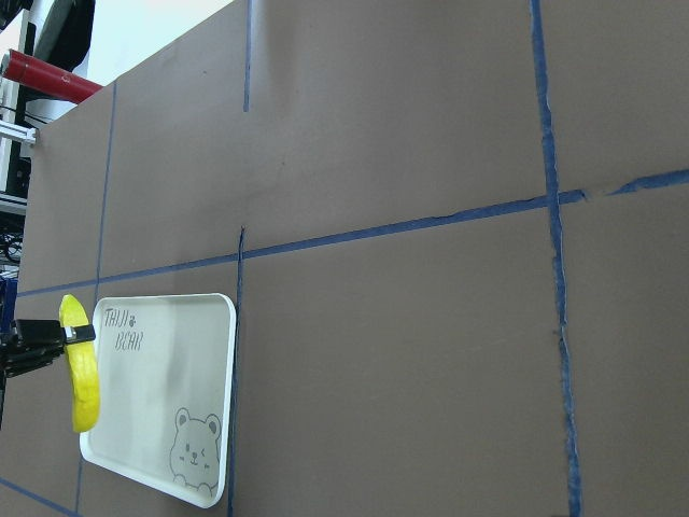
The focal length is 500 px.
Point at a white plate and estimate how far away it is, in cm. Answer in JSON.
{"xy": [164, 347], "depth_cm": 73.7}
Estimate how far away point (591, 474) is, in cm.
36.6
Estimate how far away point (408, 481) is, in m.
0.459
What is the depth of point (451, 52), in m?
0.497
